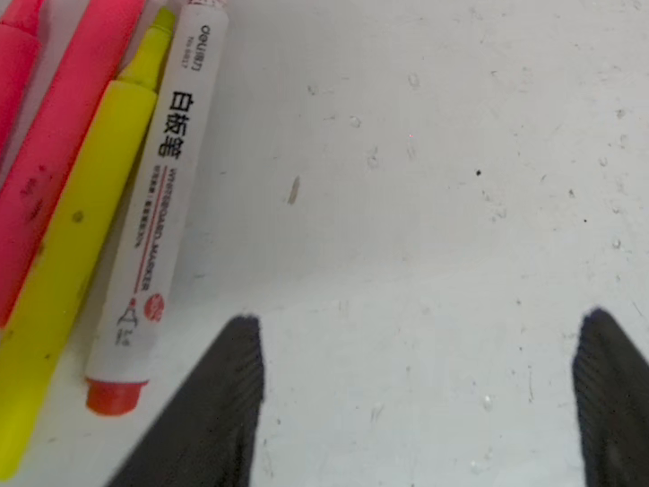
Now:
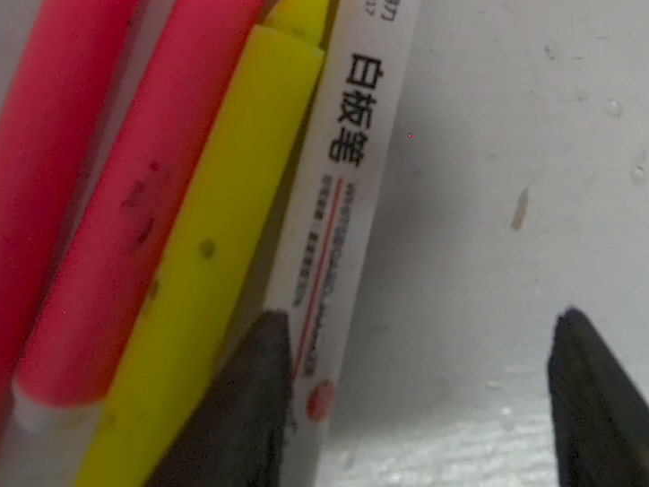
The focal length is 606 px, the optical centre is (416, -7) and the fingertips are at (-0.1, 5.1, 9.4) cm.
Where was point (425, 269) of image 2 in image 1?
[230, 232]
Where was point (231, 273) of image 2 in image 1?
[95, 231]
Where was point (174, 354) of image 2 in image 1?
[55, 285]
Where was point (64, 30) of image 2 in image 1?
out of view
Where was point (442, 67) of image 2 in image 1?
[239, 103]
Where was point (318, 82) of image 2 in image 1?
[153, 112]
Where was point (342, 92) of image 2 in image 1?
[167, 115]
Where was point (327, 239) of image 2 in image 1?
[157, 204]
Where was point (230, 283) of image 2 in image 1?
[95, 238]
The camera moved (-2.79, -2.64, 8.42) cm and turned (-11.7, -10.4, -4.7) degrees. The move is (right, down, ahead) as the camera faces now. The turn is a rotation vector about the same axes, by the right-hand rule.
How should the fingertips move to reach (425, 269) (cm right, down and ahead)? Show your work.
In image 1: (230, 232)
Lens distortion: small
Corrected for the turn = (230, 232) rotated by (11.7, 10.4, 4.7) degrees = (340, 82)
Disparity in y = 82 - 269 = -187 px
Pixels from centre = 82 - (-7) = 89 px
Depth = (focal length * move down - pixels from centre * move ahead) / disparity = (606 * (-2.64) - 89 * 8.42) / (-187) = (-1599.84 - 749.38) / (-187) = -2349.22 / (-187) = 12.6 cm
Right of the camera: about 0.2 cm
Down from the camera: about 5.4 cm
From the fingertips = (right, down, depth) - fingertips = (0.2, 5.4, 12.6) - (-0.1, 5.1, 9.4) = (0.3, 0.3, 3.2) cm
Between the fingers? no
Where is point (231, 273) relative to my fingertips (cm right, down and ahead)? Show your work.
In image 1: (95, 231)
Lens distortion: small
Corrected for the turn = (95, 231) rotated by (11.7, 10.4, 4.7) degrees = (226, 66)
Disparity in y = 66 - 273 = -207 px
Pixels from centre = 66 - (-7) = 73 px
Depth = (focal length * move down - pixels from centre * move ahead) / disparity = (606 * (-2.64) - 73 * 8.42) / (-207) = (-1599.84 - 614.66) / (-207) = -2214.5 / (-207) = 10.7 cm
Right of the camera: about -3.3 cm
Down from the camera: about 4.6 cm
From the fingertips = (right, down, depth) - fingertips = (-3.3, 4.6, 10.7) - (-0.1, 5.1, 9.4) = (-3.2, -0.5, 1.3) cm
Between the fingers? maybe
